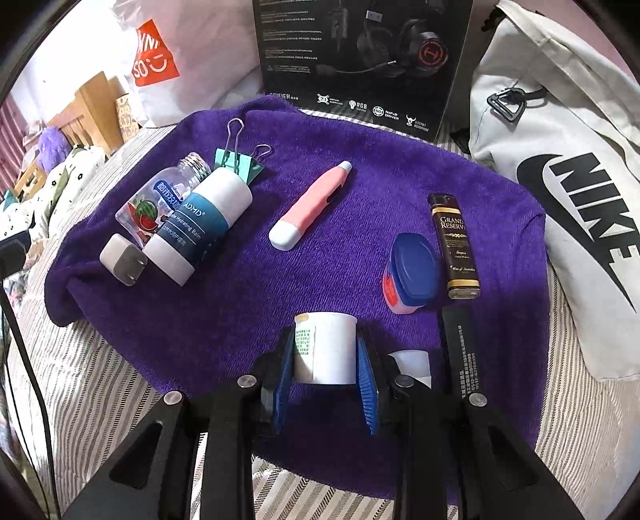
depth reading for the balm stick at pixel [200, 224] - 12.7 cm
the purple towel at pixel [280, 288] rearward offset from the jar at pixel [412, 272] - 3.2 cm
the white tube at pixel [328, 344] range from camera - 10.0 cm
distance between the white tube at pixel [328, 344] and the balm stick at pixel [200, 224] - 9.7 cm
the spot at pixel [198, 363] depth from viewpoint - 12.0 cm
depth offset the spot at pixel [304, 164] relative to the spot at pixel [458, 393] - 8.5 cm
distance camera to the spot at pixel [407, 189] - 17.3 cm
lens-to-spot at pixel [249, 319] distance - 13.2 cm
